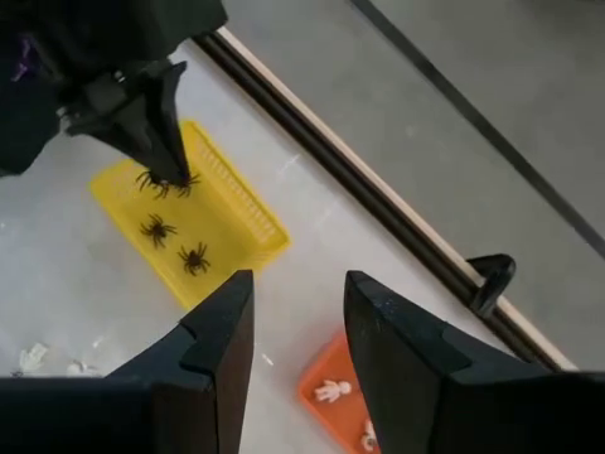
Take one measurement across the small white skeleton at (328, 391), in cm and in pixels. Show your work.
Real size ≈ 3.5 cm
Edges: (314, 390), (349, 393)
Apparent size = √((349 - 314)² + (393 - 390)²) = 35 px
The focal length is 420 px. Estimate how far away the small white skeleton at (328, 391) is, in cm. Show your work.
Depth = focal length · real size / apparent size = 420 · 3.5 / 35 = 42.0 cm
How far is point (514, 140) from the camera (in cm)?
163.7
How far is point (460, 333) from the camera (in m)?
0.073
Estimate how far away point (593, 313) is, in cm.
152.1
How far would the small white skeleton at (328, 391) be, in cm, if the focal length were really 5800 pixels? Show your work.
Depth = focal length · real size / apparent size = 5800 · 3.5 / 35 = 580.0 cm
